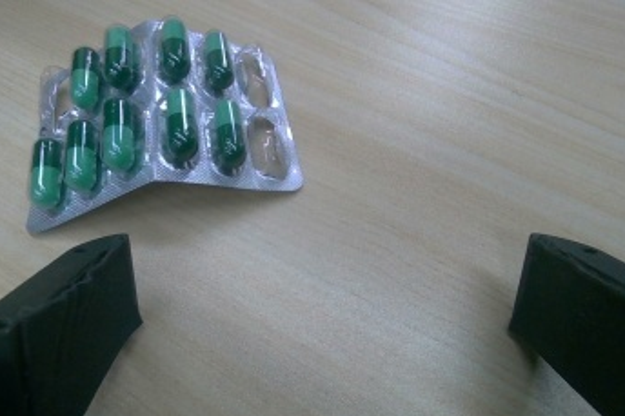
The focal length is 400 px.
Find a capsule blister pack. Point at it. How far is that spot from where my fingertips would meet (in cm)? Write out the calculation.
Where the fingertips would meet: pixel (317, 240), depth ≈ 11.2 cm
Capsule blister pack: pixel (162, 111), depth ≈ 10.3 cm
Ahead = object depth - fingertip depth = 10.3 - 11.2 = -0.9 cm
Right of the fingertips ≈ -4.1 cm
Down from the fingertips ≈ -3.4 cm
Distance = √(ahead² + right² + down²) = √((-0.9)² + (-4.1)² + (-3.4)²) = 5.4 cm
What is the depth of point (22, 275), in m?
0.103
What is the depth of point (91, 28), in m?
0.145
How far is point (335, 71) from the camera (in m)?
0.135
